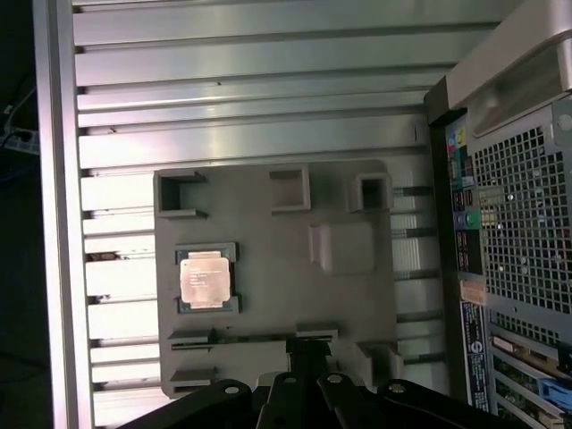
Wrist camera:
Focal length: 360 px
To grasp the cpu, the gripper must open about 4cm.
In the real scene, the grey holder tray at pixel (268,305) and the cpu at pixel (206,276) are separated by 6cm, point to point.
